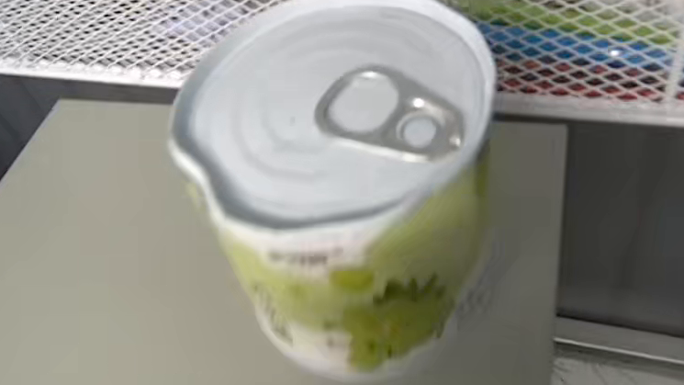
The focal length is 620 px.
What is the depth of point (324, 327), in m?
0.145
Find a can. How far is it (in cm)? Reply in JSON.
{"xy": [342, 184], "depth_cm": 12.6}
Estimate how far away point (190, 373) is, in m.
0.175
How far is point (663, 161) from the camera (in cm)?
38.8
